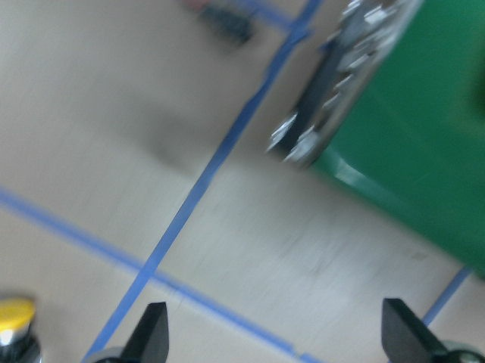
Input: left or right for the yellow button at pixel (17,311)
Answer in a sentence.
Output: The yellow button at pixel (17,311) lies to the gripper's left.
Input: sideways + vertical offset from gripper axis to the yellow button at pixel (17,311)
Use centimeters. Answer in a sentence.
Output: To center the yellow button at pixel (17,311) on the tool axis, the gripper moves 20.1 cm to the left and 6.4 cm down.
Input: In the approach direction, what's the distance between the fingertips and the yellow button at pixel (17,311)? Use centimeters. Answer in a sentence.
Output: The approach-axis offset between the TCP and the yellow button at pixel (17,311) is 12.1 cm.
